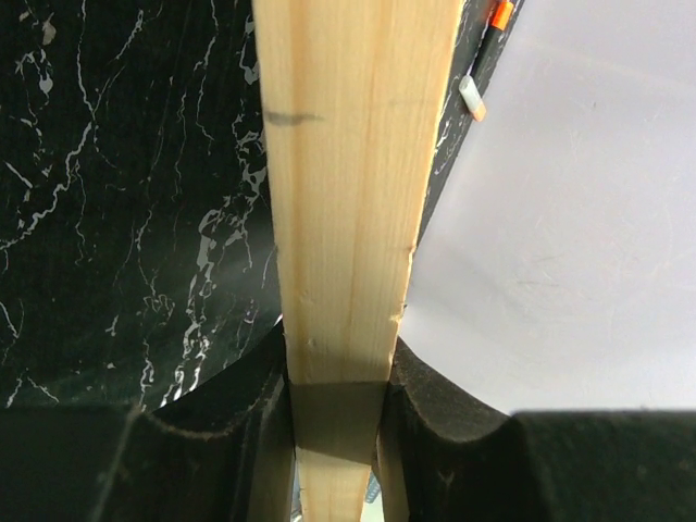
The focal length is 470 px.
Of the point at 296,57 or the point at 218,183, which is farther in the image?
the point at 218,183

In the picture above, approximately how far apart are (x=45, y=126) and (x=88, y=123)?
21 millimetres

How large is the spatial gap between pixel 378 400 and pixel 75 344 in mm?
260

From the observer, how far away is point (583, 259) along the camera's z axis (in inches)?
29.62

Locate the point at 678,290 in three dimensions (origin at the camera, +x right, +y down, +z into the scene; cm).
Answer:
(48.8, 4.4, 69.2)

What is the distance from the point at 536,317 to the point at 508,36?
0.46 m

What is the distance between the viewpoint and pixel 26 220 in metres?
0.23

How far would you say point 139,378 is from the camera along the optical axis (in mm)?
364

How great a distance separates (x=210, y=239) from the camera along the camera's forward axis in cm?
35.8

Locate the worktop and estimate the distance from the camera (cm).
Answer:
[54, 216], 24.5 cm

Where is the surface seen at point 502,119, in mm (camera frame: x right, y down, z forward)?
(258, -236, 785)

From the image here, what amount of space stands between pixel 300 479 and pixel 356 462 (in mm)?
18

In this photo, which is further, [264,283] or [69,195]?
[264,283]

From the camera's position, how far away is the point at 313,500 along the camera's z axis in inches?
5.53

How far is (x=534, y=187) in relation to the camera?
0.78m

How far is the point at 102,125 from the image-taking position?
0.24 meters

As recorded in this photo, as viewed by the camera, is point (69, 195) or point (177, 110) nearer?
point (69, 195)

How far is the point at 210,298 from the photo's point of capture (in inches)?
15.47
